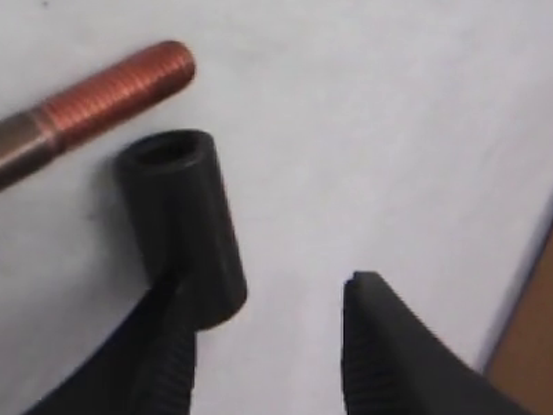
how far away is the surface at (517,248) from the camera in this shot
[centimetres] 21.2 cm.
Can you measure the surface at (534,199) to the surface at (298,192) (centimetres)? 9.3 cm.
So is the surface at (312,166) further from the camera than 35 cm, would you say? No.
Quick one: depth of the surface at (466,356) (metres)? 0.212 m.
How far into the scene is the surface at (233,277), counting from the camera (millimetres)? 129 mm.
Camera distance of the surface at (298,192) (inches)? 6.1 in.
